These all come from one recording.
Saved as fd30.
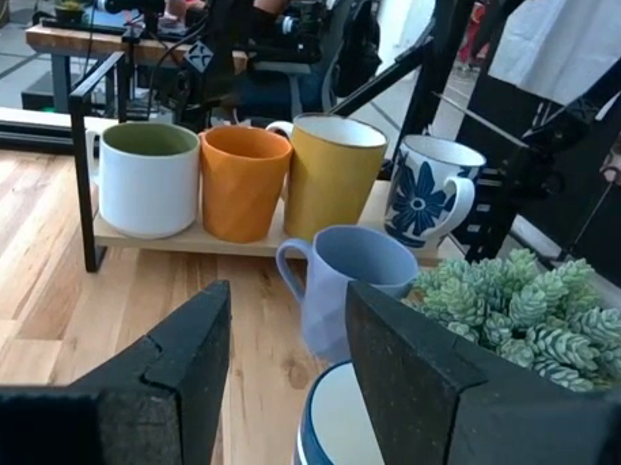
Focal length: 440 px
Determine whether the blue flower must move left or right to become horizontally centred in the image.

left

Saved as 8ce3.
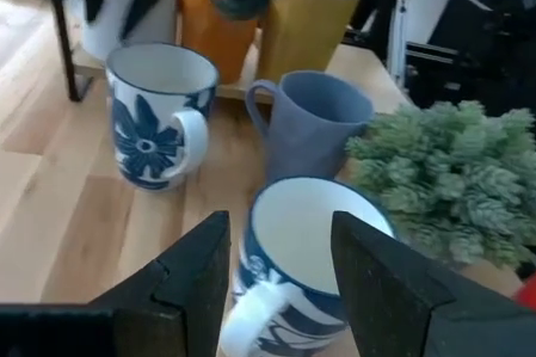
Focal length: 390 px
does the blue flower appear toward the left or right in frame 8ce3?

left

